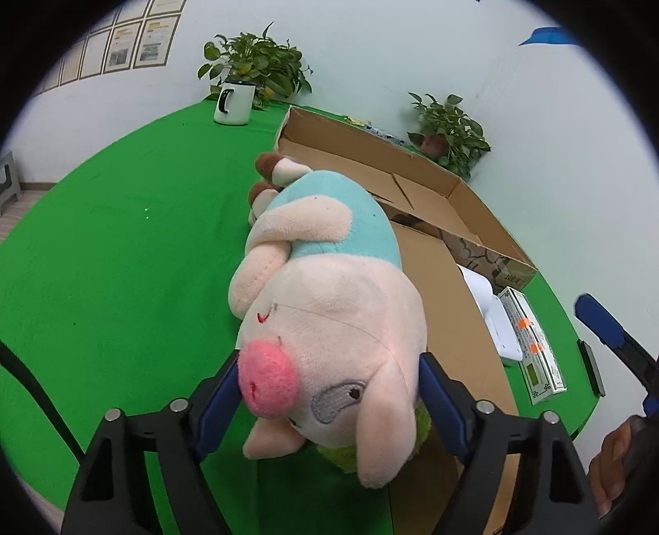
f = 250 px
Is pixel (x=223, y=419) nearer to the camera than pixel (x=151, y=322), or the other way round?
pixel (x=223, y=419)

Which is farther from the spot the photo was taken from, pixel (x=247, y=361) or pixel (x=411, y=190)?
pixel (x=411, y=190)

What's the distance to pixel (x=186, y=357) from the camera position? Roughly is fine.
16 cm

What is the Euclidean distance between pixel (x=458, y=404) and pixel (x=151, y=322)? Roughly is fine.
22 cm

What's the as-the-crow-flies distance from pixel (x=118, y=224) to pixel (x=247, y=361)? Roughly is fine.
27 cm

